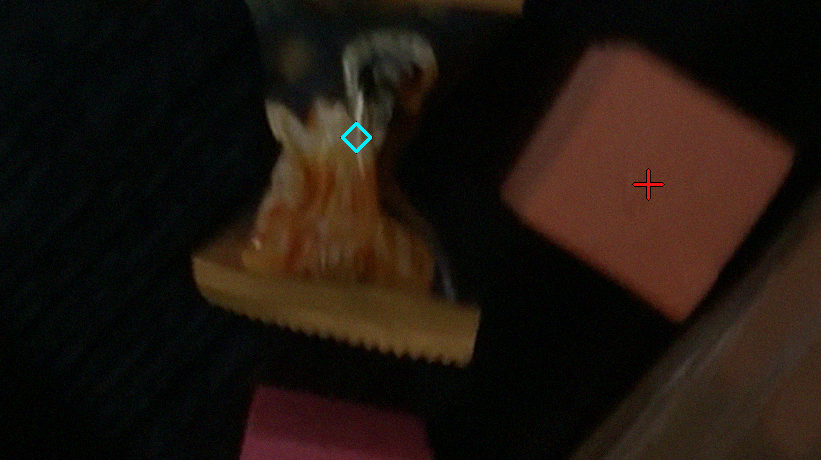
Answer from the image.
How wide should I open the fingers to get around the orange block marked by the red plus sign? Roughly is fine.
About 4 centimetres, judging by the image.
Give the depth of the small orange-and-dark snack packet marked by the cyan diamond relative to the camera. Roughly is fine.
That's 22 centimetres.
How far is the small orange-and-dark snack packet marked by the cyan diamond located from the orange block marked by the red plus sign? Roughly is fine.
The distance is about 5 centimetres.
